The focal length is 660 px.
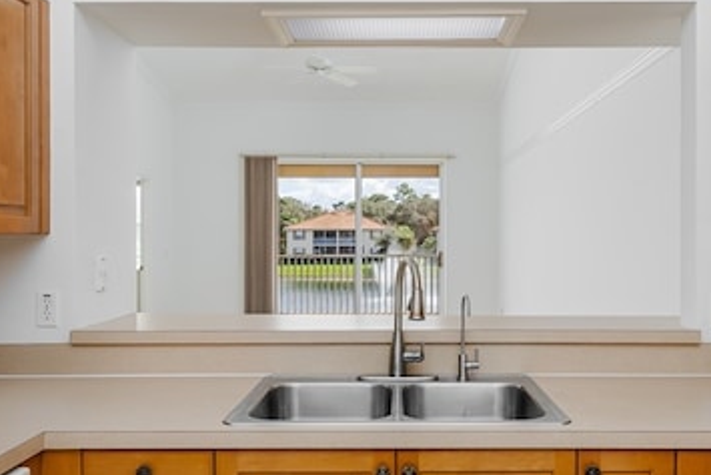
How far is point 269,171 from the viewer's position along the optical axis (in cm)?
737

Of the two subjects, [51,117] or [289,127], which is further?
[289,127]

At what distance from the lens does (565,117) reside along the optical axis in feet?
13.3

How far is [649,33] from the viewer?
7.24ft

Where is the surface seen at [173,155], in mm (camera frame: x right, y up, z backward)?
(-1892, 861, -7275)

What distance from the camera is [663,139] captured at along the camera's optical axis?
2.49 m

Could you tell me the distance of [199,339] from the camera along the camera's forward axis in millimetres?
2146

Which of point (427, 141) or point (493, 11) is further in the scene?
point (427, 141)

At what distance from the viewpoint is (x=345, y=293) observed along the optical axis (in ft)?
24.7

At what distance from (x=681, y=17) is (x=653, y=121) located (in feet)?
2.00

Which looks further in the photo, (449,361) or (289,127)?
(289,127)

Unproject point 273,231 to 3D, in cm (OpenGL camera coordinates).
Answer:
(-87, 6, -737)

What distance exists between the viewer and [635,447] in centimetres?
145

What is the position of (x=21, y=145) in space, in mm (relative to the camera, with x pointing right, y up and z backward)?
(-936, 258, -1997)

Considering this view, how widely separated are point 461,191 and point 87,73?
5.44 m

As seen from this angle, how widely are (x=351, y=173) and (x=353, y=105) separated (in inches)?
29.2

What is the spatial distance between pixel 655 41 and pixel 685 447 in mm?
1483

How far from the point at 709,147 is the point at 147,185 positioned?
5.50 meters

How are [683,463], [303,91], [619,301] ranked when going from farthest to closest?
[303,91] > [619,301] > [683,463]

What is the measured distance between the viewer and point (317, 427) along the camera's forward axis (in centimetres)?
154

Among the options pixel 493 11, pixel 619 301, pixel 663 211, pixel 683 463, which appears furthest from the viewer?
pixel 619 301

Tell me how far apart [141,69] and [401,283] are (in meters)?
4.82

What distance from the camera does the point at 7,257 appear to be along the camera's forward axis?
2.19 m
